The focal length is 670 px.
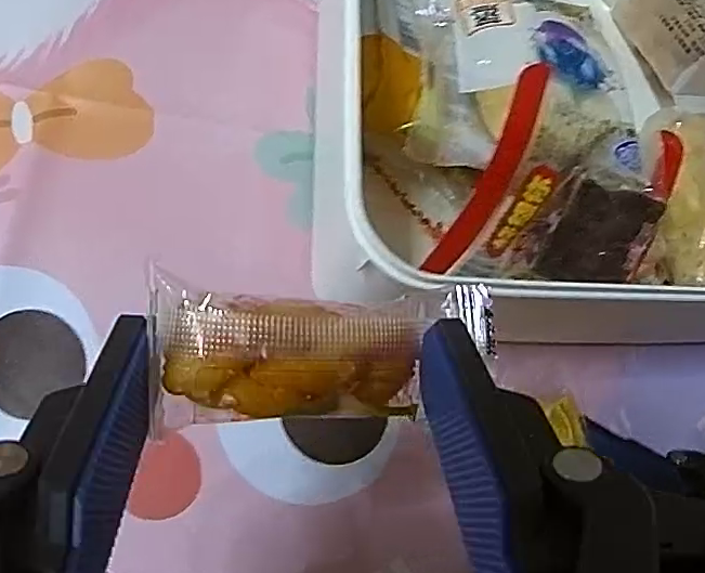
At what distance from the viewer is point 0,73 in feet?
0.81

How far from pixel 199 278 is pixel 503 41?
0.14 metres

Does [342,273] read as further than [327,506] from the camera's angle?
No

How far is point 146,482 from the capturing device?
221 millimetres

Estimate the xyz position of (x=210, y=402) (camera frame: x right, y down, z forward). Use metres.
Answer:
(-0.027, 0.023, 0.125)

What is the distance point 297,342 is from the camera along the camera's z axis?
0.12m

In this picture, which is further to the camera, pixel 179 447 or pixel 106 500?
pixel 179 447

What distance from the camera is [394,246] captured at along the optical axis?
0.27m

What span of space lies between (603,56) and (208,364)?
0.616 ft

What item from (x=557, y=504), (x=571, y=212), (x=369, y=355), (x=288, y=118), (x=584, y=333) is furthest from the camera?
(x=288, y=118)

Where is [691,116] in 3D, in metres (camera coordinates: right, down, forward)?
(0.168, -0.075, 0.289)

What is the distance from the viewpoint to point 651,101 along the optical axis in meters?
0.34

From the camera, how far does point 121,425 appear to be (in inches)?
3.84

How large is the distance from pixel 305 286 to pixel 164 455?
0.276ft

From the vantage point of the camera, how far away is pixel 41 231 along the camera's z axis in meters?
0.23

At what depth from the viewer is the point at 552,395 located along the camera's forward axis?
0.894 feet

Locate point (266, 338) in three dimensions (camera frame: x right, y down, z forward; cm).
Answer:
(-1.6, 1.0, 12.4)

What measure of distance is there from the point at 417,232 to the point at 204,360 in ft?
0.53

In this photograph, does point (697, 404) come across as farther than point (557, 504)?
Yes

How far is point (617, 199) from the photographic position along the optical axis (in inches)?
8.15

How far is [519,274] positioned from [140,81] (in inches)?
6.87

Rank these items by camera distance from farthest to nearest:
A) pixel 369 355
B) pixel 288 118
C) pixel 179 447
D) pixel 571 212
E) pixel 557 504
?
pixel 288 118 > pixel 179 447 > pixel 571 212 > pixel 369 355 > pixel 557 504

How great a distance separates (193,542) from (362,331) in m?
0.14
